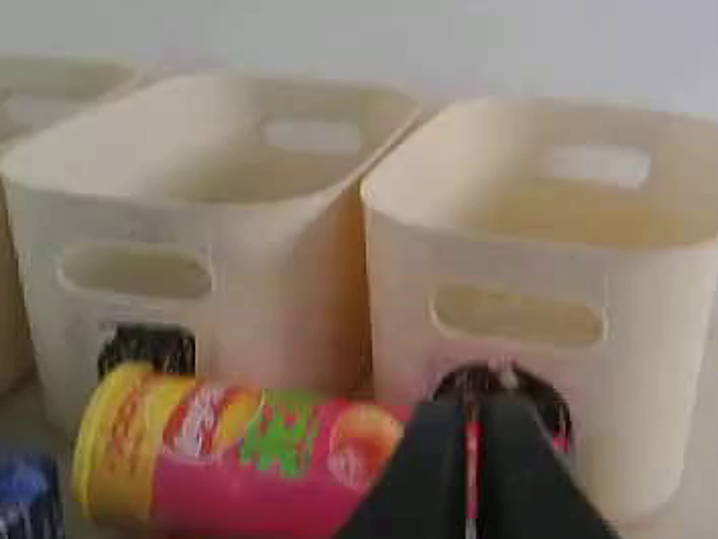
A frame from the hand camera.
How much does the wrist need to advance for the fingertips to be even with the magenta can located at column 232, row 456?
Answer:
roughly 10.4 inches
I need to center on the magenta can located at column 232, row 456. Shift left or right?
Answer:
left
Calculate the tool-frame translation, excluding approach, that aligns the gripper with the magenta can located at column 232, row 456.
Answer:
left: 4.1 inches, down: 7.1 inches
